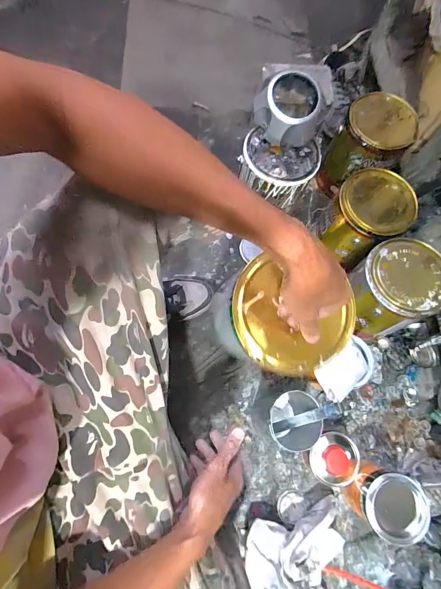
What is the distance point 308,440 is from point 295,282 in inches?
15.98

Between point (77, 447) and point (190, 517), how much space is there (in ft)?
0.514

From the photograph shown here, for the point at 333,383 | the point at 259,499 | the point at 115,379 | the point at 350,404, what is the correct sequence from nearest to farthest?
the point at 115,379 → the point at 333,383 → the point at 259,499 → the point at 350,404

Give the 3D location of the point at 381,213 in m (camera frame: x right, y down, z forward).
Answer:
(0.329, -0.167, 0.652)

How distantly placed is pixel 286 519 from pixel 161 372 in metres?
0.479

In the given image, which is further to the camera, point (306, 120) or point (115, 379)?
point (306, 120)

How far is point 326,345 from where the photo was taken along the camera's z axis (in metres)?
0.400

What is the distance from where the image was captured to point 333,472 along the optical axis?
63.5cm

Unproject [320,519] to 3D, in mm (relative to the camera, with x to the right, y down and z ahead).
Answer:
(195, 438, 619)

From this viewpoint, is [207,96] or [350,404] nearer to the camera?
[350,404]

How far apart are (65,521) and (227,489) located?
0.201 meters

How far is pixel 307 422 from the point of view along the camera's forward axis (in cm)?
61.4

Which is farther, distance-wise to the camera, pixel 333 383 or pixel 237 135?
pixel 237 135

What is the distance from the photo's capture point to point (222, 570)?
421 mm

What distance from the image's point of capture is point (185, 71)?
49.89 inches

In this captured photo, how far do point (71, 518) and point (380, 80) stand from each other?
4.069 feet

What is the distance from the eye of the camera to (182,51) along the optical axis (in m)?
1.217

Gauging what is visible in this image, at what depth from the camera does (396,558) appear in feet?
2.136

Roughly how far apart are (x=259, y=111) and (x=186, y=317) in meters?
0.461

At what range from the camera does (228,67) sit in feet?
4.019

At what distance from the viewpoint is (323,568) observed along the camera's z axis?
0.604m

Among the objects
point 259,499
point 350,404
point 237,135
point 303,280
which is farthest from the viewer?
point 237,135

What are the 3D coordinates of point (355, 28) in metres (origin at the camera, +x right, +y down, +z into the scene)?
(0.479, -0.939, 1.123)
